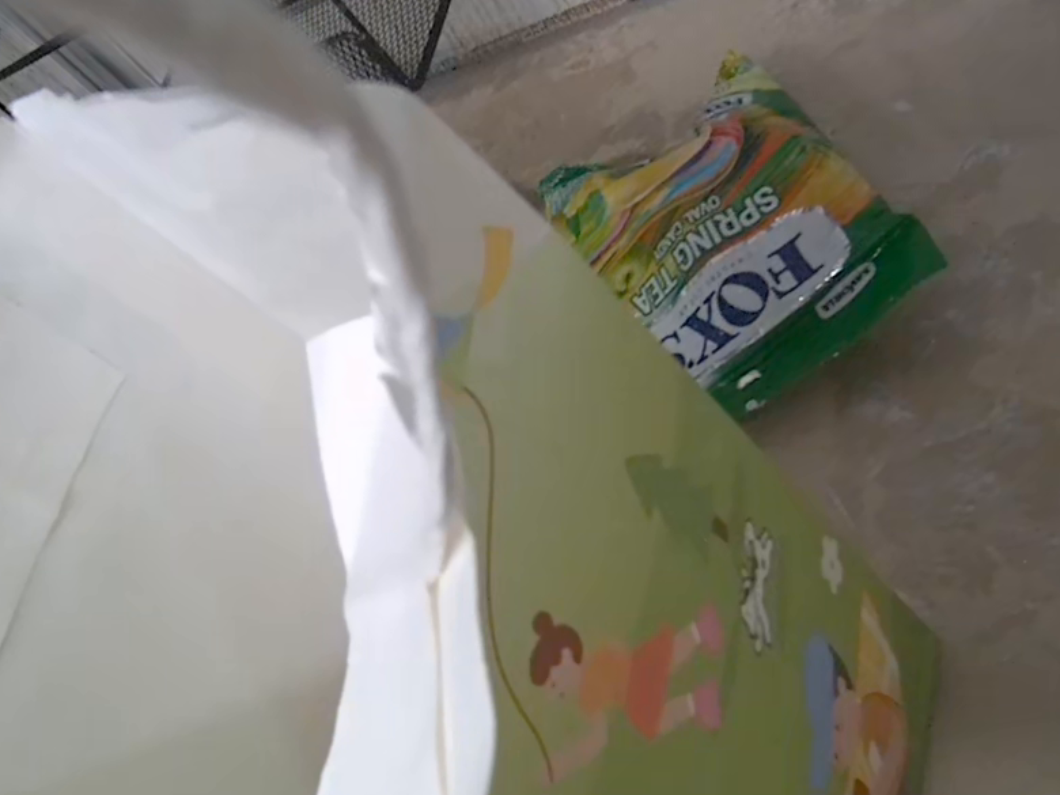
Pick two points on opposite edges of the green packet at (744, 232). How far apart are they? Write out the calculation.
Physical size ≈ 10.5 cm
Edge pixels: (671, 148), (845, 348)
Size in the image = sqrt((845 - 671)^2 + (348 - 148)^2) = 265 px
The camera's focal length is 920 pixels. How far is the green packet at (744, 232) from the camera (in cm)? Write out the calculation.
Distance = focal length * physical size / size in the image = 920 * 10.5 / 265 = 36.5 cm
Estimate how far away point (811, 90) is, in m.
0.411
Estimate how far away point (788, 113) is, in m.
0.367
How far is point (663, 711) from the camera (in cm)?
14.9
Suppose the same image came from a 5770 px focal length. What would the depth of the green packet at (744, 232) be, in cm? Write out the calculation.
Distance = focal length * physical size / size in the image = 5770 * 10.5 / 265 = 228.6 cm
